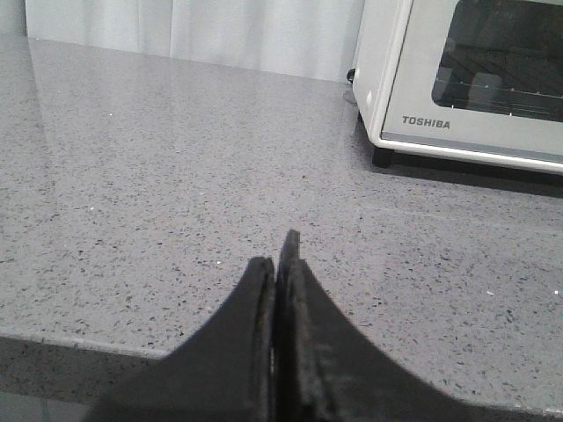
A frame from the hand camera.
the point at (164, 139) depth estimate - 0.409 m
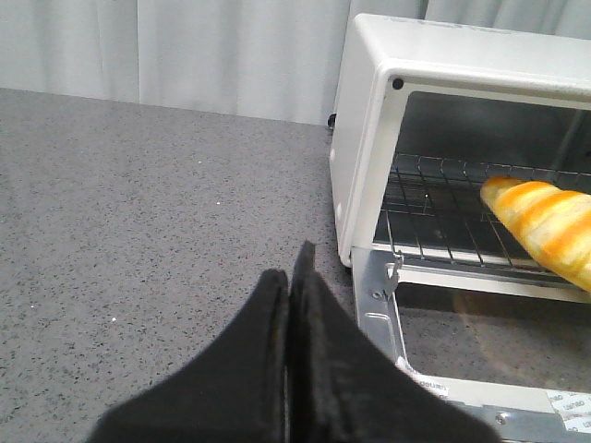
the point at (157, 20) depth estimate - 0.665 m
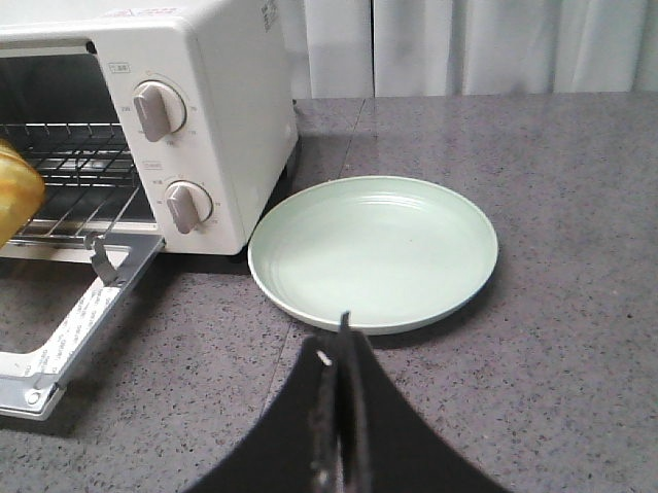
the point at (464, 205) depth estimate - 0.434 m
